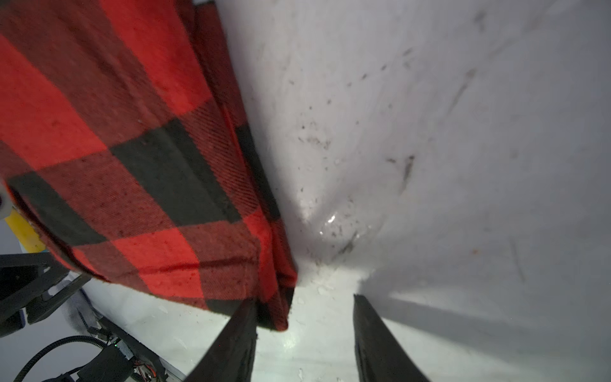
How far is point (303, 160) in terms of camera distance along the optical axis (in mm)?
85

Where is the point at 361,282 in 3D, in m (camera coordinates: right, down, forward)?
(0.026, 0.040, 0.094)

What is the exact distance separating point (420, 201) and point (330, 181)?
0.031 meters

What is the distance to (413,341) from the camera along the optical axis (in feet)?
0.304

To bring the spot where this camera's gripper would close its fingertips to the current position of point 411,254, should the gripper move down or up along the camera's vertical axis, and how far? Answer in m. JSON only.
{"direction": "up", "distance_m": 0.027}

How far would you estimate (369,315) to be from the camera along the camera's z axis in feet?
0.258

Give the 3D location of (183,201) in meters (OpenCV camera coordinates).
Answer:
(-0.049, 0.006, 0.088)

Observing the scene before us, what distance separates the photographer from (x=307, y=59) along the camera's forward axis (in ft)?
0.229

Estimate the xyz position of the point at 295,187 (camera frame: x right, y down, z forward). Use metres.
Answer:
(-0.003, 0.000, 0.091)

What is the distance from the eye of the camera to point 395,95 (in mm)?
63

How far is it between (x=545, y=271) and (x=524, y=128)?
40 millimetres

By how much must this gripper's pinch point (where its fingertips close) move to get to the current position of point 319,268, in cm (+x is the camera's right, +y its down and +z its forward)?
(1.0, -1.4, 0.8)

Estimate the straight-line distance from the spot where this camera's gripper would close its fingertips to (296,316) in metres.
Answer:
0.037

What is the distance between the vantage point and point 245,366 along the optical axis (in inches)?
3.17

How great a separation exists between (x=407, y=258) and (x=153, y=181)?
0.103 metres

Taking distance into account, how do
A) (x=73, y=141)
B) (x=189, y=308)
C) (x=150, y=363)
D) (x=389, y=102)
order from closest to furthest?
(x=389, y=102) → (x=73, y=141) → (x=189, y=308) → (x=150, y=363)

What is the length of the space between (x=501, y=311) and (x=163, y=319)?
0.300 m

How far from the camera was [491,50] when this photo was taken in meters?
0.051

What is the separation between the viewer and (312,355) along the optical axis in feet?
0.429

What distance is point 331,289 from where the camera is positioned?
10.4 centimetres

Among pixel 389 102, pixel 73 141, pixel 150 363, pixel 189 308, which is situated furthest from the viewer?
pixel 150 363

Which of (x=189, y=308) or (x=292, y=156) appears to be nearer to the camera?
(x=292, y=156)

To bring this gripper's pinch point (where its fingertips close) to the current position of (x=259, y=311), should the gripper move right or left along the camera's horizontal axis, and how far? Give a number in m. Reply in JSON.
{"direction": "left", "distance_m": 0.019}

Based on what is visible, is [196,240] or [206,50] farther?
[196,240]

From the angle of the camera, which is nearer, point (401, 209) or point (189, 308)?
point (401, 209)

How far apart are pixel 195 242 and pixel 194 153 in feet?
0.147
